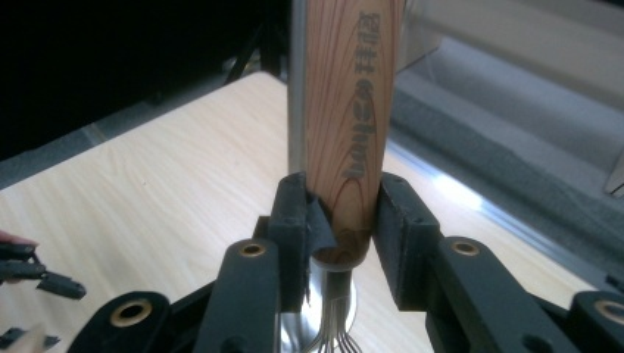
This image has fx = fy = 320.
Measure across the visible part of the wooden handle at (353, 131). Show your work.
Physical span: about 2.2 cm
Edges: (306, 127), (386, 135)
Apparent span = sqrt((386 - 306)^2 + (135 - 127)^2) = 80 px
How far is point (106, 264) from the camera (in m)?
0.41
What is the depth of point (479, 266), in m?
0.06
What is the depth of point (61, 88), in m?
0.95
